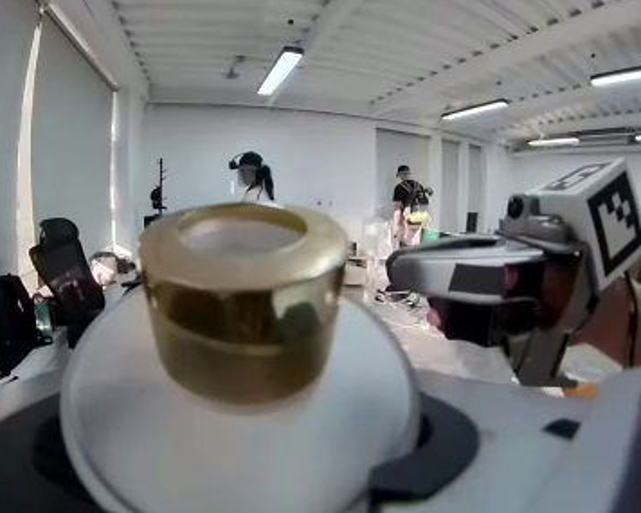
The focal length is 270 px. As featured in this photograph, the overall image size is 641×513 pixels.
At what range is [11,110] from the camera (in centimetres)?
74.7

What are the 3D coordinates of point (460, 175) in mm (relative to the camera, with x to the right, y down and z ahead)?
(3485, -1875, 6539)

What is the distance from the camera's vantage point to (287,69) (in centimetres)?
249.3

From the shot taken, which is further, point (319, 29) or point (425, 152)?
point (425, 152)

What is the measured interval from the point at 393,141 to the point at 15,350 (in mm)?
6337

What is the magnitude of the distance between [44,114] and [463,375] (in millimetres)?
3735

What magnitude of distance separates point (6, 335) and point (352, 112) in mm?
5540

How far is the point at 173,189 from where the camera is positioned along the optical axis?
3.87 metres

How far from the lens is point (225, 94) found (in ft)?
12.39

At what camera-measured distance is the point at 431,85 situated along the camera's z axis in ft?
11.94

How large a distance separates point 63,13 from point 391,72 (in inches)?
155.21

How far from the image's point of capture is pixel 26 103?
0.85 metres

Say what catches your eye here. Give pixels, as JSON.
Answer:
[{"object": "shiny gold cap", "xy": [242, 299]}]

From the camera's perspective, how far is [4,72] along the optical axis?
1.984 ft

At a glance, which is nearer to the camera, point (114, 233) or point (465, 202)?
point (114, 233)

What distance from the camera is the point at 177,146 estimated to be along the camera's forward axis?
3735 mm

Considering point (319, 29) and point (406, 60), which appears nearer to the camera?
point (319, 29)

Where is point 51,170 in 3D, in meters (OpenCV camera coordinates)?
(-1.900, -0.605, 1.264)
